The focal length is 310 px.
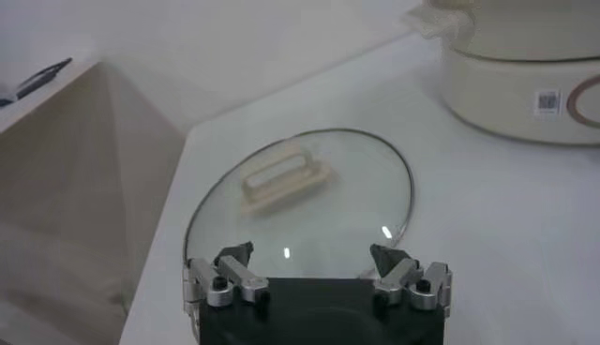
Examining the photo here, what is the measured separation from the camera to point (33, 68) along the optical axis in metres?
0.58

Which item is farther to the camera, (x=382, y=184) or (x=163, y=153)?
(x=163, y=153)

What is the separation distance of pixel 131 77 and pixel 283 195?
0.47 m

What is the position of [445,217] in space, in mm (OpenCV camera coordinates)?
(135, 40, 287)

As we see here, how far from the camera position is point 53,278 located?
88.4 centimetres

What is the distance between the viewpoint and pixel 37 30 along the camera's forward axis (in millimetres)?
542

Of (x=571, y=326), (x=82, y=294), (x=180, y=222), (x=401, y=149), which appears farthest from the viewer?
(x=82, y=294)

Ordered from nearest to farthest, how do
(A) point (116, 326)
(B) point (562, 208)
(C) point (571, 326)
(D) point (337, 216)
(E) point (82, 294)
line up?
(C) point (571, 326)
(B) point (562, 208)
(D) point (337, 216)
(E) point (82, 294)
(A) point (116, 326)

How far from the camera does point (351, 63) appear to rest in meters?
0.62

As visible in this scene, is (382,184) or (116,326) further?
(116,326)

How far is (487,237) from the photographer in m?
0.26

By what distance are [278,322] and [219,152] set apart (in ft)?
1.44

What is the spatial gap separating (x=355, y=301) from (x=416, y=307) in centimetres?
2.8

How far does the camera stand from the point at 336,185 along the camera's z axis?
367mm

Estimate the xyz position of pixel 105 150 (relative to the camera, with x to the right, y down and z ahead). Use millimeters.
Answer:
(-441, -53, 689)

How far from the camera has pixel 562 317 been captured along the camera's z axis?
20.4cm

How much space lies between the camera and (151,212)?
2.641ft

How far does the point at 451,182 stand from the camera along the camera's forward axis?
314 millimetres

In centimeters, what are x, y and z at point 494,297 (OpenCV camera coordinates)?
(14.2, 9.1, 22.5)

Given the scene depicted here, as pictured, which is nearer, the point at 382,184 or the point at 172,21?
the point at 382,184

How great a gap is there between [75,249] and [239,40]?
723mm

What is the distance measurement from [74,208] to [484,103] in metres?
0.89

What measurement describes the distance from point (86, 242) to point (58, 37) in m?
0.53
